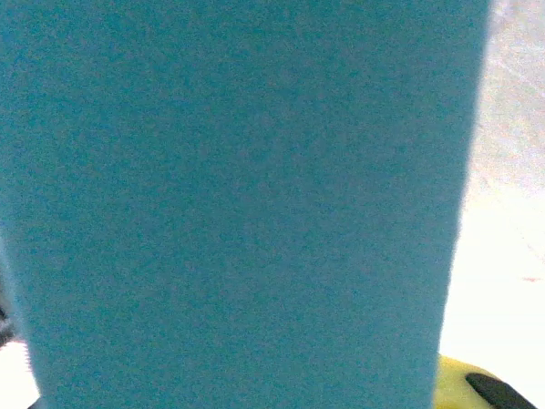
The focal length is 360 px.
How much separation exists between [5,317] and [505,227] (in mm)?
296

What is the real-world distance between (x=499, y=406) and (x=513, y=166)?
8.3cm

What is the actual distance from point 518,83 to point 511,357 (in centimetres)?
12.3

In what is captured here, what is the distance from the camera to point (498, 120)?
10.9 cm

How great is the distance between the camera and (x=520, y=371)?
6.16 inches

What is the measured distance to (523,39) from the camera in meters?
0.093

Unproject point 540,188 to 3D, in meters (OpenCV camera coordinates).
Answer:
(0.082, -0.005, 0.109)

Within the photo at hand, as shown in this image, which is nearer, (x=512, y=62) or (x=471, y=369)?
(x=471, y=369)

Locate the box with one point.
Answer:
(241, 203)

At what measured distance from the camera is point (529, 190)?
0.368ft

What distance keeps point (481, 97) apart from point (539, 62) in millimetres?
18

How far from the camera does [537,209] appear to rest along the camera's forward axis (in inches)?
4.45

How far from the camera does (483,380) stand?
6.1cm

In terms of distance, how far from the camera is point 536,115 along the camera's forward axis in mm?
99

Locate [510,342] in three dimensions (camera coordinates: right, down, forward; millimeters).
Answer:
(102, 60, 153)

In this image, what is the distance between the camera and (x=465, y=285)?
15.8 cm

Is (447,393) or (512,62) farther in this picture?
(512,62)
